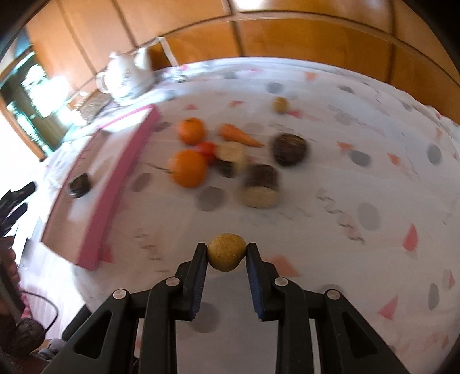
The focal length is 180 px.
The small yellow fruit at (227, 248) is approximately 0.023 meters in width.
Looking through the camera, the small yellow fruit at (227, 248) is about 0.108 meters away.
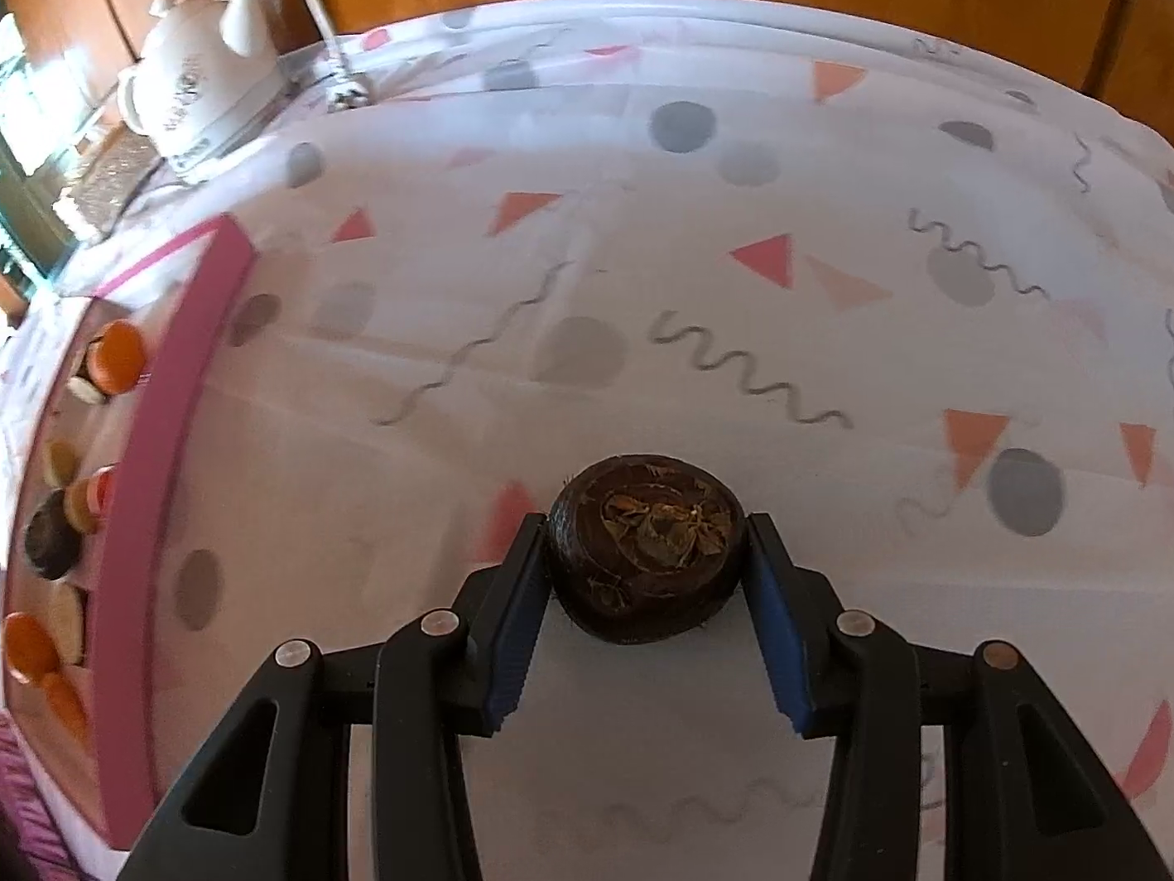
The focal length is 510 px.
The dark round fruit at (645, 535) is approximately 0.042 meters in width.
Looking through the camera, the dark round fruit at (645, 535) is about 0.101 meters away.
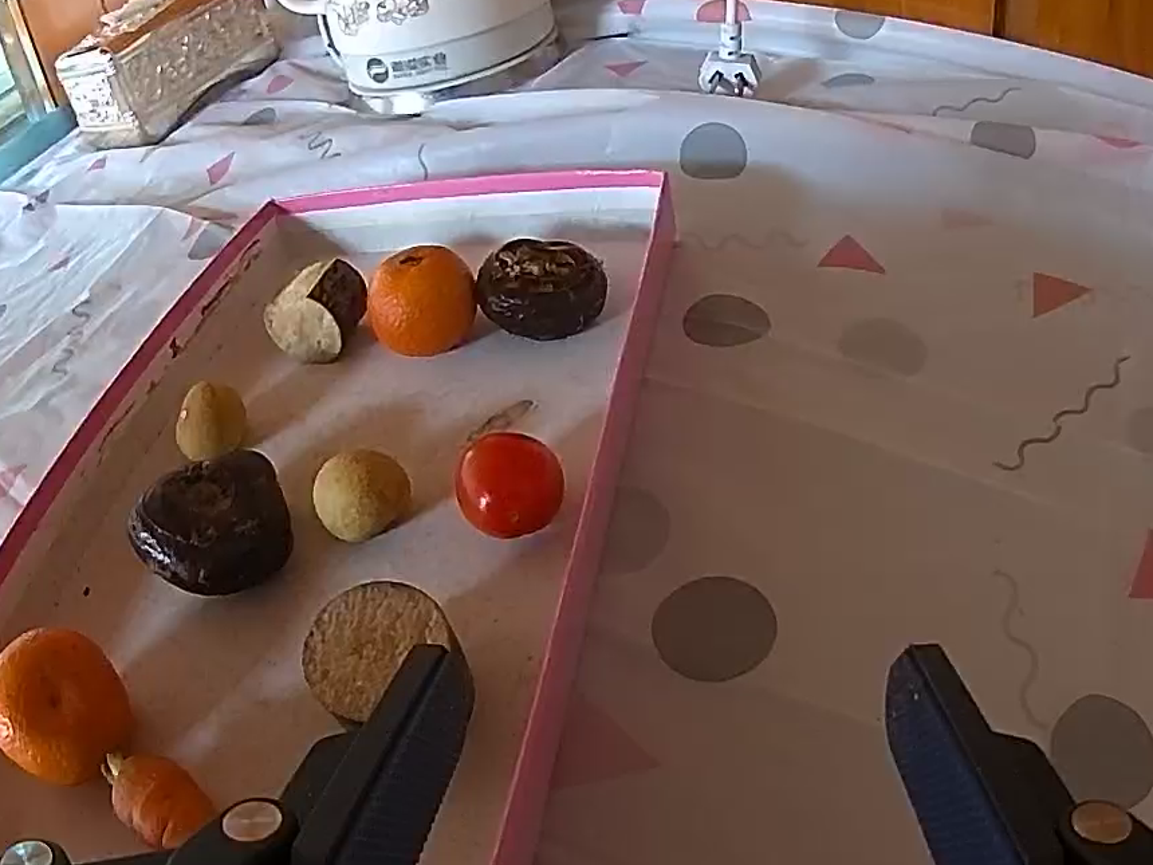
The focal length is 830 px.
The red tomato at (508, 483) is approximately 0.029 meters in width.
Looking through the camera, the pink-rimmed tray at (211, 671) is about 0.198 meters away.
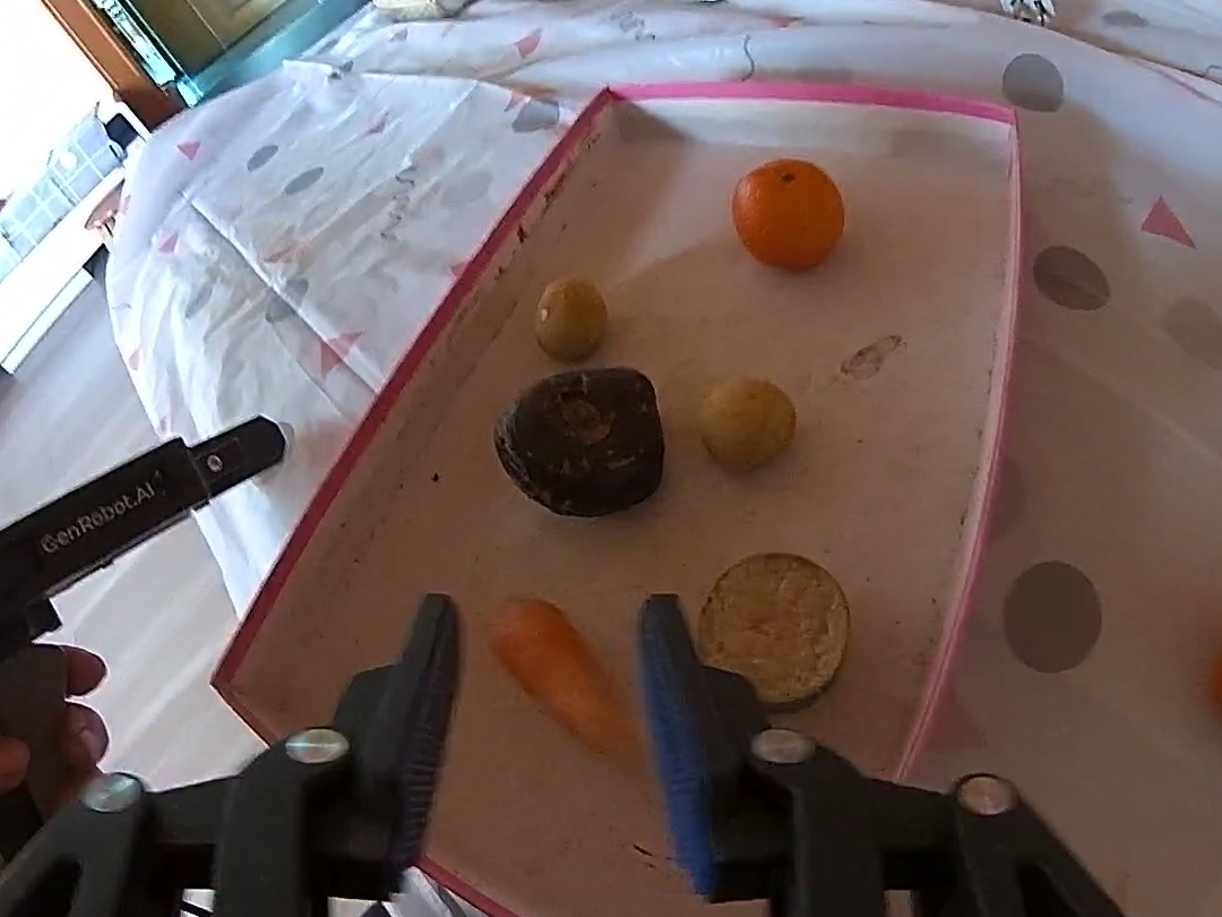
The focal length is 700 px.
The dark fruit at (577, 442) is approximately 0.049 meters in width.
Looking through the camera, the dark fruit at (577, 442) is about 0.199 meters away.
